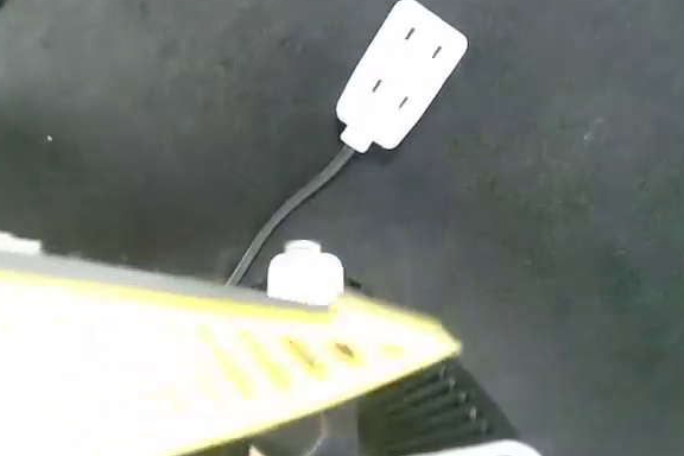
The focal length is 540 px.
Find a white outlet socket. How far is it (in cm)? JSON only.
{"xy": [400, 74], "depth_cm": 21.9}
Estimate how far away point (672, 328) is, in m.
0.26
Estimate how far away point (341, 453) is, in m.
0.28
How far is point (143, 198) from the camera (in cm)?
23.5
